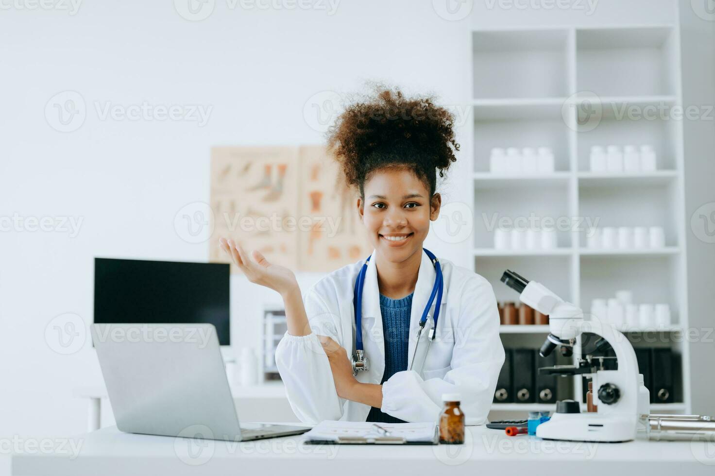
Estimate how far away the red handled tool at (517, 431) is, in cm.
121.7
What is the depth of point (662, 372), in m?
2.996
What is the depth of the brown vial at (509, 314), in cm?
310.7
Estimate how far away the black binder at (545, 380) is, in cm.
300.8
